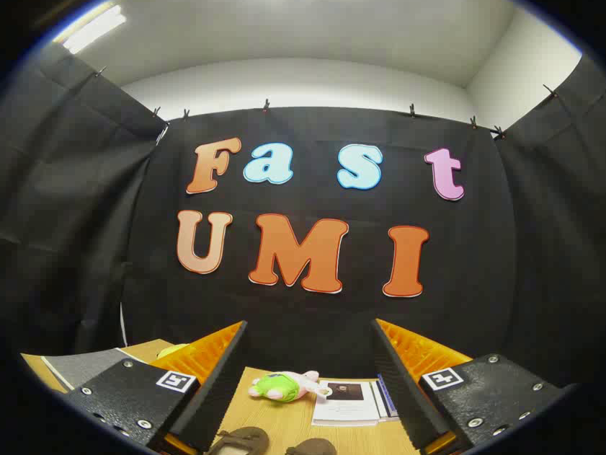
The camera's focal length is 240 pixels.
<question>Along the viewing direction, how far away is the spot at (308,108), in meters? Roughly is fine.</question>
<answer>1.17</answer>
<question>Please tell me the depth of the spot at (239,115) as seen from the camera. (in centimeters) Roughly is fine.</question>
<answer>122</answer>
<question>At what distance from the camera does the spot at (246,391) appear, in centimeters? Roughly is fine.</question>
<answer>54</answer>
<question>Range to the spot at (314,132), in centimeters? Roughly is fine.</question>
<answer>110</answer>
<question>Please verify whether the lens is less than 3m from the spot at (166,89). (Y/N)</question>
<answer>Y</answer>
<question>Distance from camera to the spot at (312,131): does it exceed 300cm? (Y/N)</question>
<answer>N</answer>
